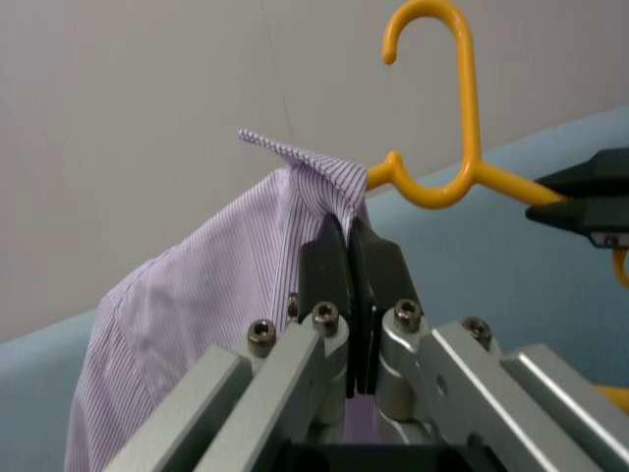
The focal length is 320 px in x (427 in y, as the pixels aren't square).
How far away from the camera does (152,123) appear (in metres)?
0.65

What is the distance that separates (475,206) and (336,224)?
52.7 centimetres

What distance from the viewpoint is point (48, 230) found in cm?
68.1

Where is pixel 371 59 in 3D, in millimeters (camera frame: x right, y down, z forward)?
(120, -265, 634)

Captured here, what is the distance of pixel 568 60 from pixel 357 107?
0.43 metres

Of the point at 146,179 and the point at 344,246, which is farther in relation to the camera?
the point at 146,179

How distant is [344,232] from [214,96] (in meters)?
0.58

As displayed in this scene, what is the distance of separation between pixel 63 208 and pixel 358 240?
775 mm

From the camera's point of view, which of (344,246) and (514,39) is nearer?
(344,246)

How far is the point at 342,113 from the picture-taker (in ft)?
2.14

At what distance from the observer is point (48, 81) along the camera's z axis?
0.62 meters

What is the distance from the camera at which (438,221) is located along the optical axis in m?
0.59

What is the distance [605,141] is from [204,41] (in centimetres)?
74.1

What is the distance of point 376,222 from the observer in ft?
1.99

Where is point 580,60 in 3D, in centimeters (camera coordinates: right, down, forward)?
(54.4, -26.8, 64.2)

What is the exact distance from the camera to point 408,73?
2.110ft

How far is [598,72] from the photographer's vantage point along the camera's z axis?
0.64 metres

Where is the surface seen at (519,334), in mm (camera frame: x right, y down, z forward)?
(384, 136, 586)

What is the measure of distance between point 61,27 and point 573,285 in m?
1.02

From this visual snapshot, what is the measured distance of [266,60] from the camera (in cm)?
62.8

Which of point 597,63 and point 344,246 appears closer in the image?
point 344,246
